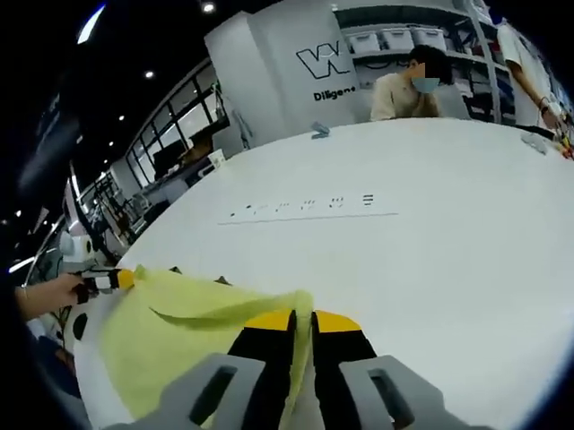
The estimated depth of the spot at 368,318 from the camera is 5 inches.
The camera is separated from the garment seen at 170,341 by 5 inches.
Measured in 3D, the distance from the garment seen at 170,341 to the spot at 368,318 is 8 inches.
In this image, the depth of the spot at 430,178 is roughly 9 inches.
